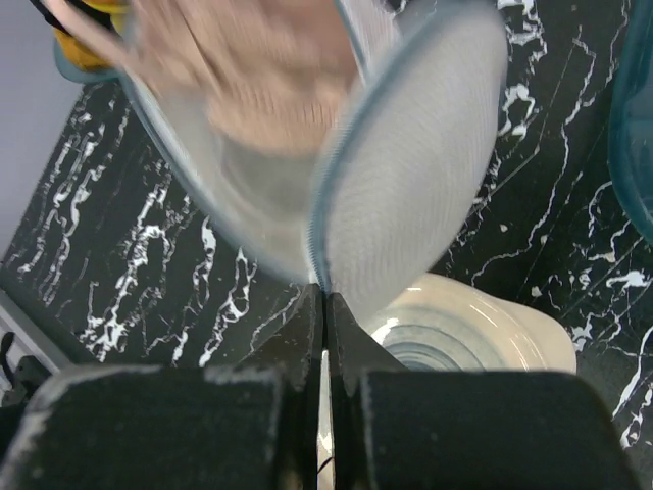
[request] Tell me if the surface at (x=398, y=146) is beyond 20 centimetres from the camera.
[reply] no
